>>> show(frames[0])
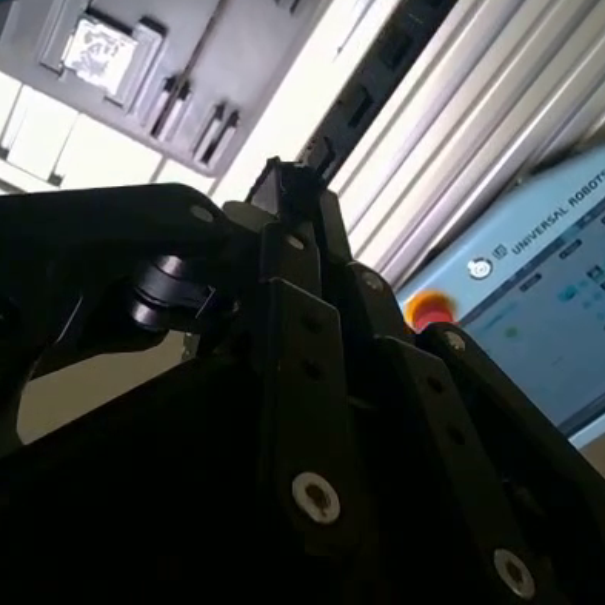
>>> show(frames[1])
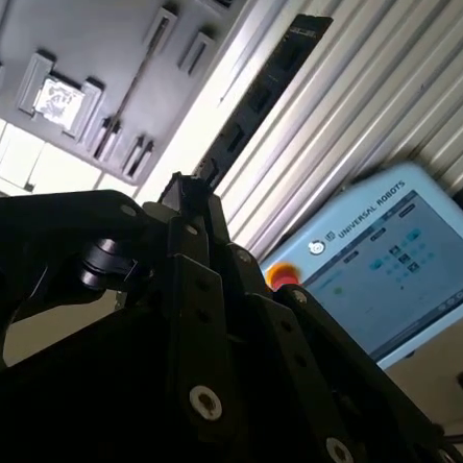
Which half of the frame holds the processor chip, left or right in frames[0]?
left
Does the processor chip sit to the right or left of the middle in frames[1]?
left
